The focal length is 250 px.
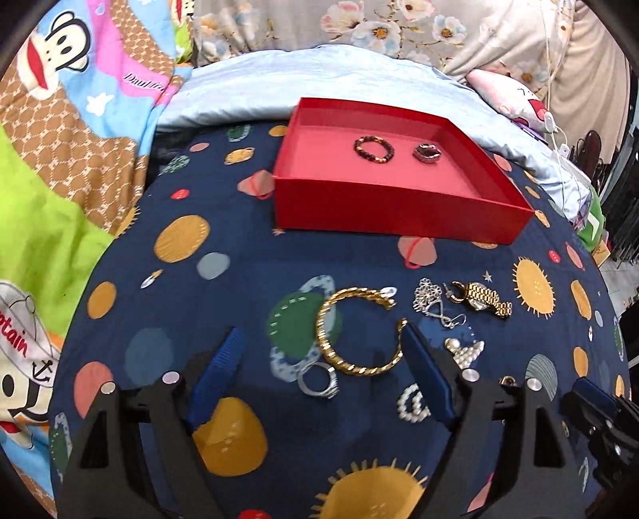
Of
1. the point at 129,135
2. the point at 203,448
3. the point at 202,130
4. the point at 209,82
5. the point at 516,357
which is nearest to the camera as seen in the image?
the point at 203,448

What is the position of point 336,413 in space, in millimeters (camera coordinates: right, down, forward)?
(9, 85, 117)

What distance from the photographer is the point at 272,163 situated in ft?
0.879

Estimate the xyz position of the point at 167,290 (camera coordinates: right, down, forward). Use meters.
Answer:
(-0.113, 0.023, 0.157)

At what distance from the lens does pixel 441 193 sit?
16.2cm

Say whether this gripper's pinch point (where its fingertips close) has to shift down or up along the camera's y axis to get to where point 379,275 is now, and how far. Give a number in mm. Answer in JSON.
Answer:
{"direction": "up", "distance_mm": 23}

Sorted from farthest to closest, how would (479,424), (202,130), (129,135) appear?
1. (202,130)
2. (129,135)
3. (479,424)

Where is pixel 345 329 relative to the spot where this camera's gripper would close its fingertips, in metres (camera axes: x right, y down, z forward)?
(0.016, 0.009, 0.019)

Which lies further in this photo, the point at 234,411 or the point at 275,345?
the point at 275,345

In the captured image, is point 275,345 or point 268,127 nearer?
point 275,345

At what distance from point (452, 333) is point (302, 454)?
0.125m

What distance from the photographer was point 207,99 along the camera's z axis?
1.117 ft

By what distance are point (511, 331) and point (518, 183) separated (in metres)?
0.319

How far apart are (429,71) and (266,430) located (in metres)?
1.288

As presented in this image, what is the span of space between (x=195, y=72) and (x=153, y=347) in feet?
2.811

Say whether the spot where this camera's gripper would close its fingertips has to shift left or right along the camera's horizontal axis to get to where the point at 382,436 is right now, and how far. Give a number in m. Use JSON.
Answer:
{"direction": "right", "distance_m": 0.035}

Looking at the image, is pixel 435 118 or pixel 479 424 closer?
pixel 479 424

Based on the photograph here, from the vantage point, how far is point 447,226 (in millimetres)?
190

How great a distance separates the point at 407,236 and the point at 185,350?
19.3cm

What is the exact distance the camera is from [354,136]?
0.324m

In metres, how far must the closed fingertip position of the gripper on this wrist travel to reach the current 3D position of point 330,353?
0.022

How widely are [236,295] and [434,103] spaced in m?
0.581

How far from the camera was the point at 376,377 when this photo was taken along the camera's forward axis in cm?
13.1

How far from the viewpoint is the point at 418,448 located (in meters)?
0.102

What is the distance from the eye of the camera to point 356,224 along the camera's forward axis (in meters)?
0.193

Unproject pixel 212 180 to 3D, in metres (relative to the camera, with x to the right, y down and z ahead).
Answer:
(-0.120, -0.089, 0.246)

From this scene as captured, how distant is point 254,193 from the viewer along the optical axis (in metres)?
0.230
